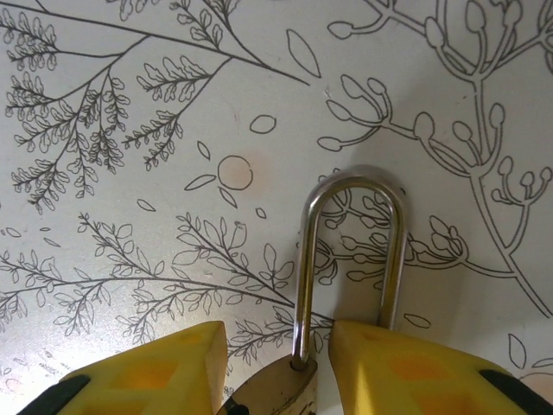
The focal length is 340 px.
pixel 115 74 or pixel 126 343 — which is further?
pixel 126 343

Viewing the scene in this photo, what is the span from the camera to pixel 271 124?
77 millimetres

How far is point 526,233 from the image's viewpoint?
0.239 feet

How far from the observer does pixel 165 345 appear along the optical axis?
0.248 feet

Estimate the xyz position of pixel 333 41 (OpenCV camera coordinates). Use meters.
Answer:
(0.011, -0.034, 0.069)

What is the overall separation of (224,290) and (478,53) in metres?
0.082

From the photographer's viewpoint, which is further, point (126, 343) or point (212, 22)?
point (126, 343)

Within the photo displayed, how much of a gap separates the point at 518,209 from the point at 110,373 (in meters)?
0.090

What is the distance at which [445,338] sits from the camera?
0.085m

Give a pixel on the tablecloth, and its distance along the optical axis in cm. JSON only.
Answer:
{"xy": [121, 233], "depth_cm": 9.6}

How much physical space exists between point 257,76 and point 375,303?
62 millimetres

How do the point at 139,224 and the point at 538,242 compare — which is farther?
the point at 139,224

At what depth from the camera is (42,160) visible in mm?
94

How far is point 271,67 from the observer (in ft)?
0.240

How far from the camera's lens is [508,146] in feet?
0.224

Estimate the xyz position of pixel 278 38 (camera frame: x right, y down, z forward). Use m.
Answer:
(0.000, -0.036, 0.071)

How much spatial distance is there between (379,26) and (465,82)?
20 mm

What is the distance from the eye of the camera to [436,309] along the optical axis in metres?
0.083
